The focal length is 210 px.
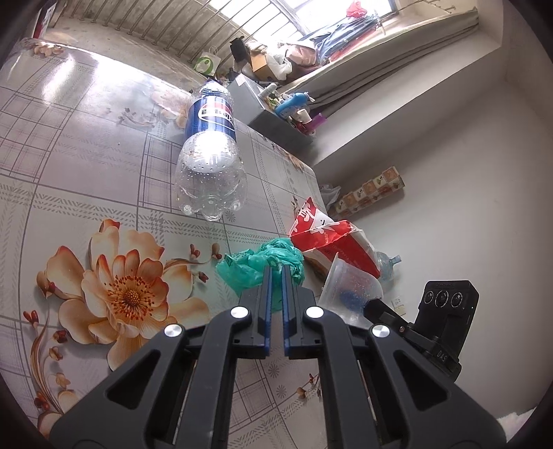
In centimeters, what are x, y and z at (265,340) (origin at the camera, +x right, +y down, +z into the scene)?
(-0.4, 4.3, 6.7)

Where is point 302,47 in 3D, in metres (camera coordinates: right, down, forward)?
(0.189, -1.331, 1.232)

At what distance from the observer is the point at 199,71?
1574 millimetres

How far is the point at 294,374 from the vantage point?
0.186 metres

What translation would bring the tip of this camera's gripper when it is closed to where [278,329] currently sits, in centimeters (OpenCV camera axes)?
(0.1, 8.1, 7.3)

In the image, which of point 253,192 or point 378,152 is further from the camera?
point 378,152

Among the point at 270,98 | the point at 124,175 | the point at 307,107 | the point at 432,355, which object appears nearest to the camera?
the point at 432,355

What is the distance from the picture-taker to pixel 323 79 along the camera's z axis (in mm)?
1194

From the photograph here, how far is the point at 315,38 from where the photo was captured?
150.6cm

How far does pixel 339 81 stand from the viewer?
1238mm

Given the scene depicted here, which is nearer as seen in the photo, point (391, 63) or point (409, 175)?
point (391, 63)

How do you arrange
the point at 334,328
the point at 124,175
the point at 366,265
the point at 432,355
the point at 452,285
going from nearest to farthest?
the point at 334,328, the point at 432,355, the point at 124,175, the point at 452,285, the point at 366,265

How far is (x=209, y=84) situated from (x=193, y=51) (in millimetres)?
2046

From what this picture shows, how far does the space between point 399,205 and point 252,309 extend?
187.8 centimetres

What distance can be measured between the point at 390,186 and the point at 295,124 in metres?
0.900

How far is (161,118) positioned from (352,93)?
1.516 meters

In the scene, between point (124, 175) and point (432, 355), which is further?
point (124, 175)

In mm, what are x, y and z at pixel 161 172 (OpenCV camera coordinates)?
(-119, -48, 190)

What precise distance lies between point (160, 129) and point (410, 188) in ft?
6.176

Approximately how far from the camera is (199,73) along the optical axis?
1591mm

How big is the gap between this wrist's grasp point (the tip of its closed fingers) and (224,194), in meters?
0.088

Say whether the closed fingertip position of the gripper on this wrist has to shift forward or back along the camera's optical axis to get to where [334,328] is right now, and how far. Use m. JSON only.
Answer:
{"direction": "back", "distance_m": 0.061}

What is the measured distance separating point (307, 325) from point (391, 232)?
184.8 cm

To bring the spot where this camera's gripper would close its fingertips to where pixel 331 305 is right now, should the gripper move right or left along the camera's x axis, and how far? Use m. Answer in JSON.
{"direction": "right", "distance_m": 0.047}

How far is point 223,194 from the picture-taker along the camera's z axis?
0.180 m

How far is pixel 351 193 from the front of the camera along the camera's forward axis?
1699mm

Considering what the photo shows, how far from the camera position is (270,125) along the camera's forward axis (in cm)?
102.8
